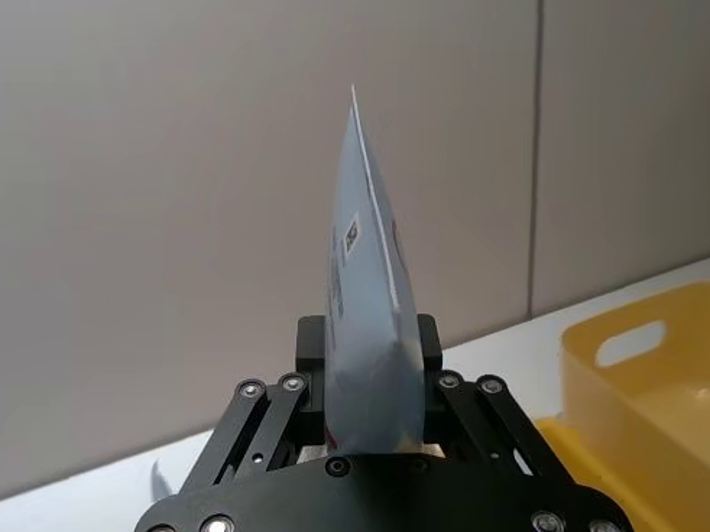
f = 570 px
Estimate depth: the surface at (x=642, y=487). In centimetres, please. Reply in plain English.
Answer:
Maybe 40.5 cm.
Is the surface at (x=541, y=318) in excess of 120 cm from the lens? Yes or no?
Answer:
no
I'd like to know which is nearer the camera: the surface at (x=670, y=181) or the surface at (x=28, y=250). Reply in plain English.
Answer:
Going with the surface at (x=28, y=250).
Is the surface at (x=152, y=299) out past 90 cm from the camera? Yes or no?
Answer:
no
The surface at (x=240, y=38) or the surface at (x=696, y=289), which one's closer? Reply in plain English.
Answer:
The surface at (x=240, y=38) is nearer.
